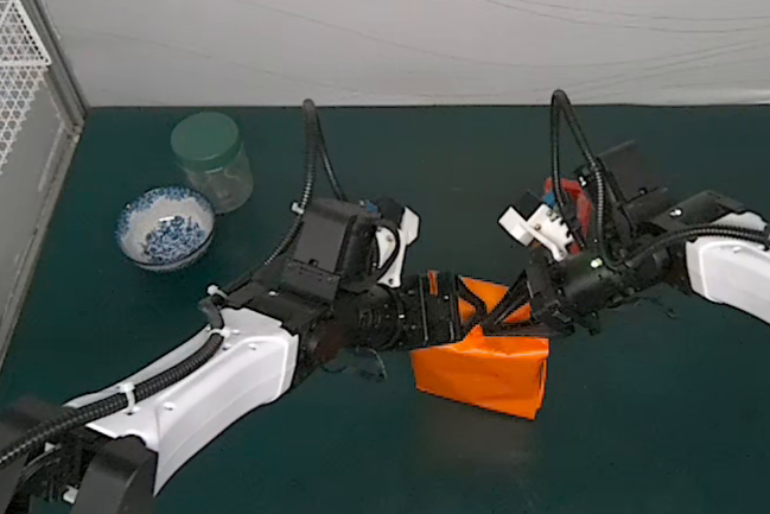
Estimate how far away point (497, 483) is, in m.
0.905
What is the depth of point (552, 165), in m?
0.862
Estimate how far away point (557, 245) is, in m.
0.834
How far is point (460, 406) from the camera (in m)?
0.942
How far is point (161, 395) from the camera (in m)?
0.522
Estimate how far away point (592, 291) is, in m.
0.792
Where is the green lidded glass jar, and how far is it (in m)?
(209, 147), 1.056 m
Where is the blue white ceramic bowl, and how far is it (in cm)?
(165, 228), 109.5 cm
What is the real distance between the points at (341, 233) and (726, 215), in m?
0.310
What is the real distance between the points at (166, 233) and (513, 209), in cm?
47.3
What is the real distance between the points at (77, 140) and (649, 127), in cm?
80.3
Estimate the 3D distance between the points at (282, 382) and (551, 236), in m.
0.323
